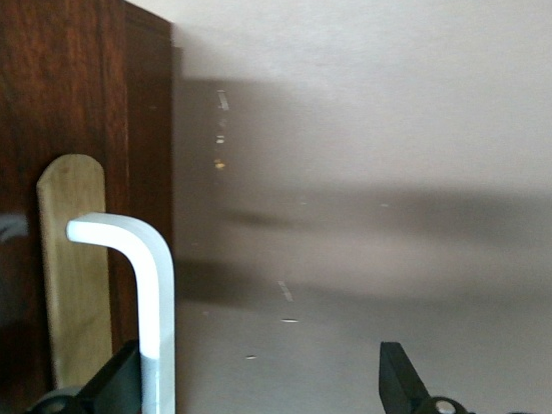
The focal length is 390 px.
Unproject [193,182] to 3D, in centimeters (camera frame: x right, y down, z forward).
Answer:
(-6.0, -1.8, 28.7)

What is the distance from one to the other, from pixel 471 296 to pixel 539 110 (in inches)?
4.89

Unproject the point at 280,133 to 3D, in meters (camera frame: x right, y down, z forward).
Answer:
(0.003, -0.050, 0.263)

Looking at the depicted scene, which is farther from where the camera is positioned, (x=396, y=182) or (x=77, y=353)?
(x=396, y=182)

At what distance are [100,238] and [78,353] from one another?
51 millimetres

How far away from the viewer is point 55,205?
0.141 m

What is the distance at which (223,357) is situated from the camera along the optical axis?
31.6cm

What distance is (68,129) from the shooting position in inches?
5.90

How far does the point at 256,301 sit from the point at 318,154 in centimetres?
12.1

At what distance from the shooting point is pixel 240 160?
0.274 metres

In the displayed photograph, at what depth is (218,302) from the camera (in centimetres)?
30.5

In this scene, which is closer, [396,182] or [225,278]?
[396,182]

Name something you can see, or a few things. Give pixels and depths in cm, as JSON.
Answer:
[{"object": "white handle", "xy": [152, 300], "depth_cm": 13.8}]

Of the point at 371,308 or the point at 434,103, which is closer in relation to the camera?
the point at 434,103

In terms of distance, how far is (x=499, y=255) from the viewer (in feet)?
0.801

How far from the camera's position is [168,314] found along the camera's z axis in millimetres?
144

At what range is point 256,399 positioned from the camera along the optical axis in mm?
317

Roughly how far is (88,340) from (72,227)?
4.9cm
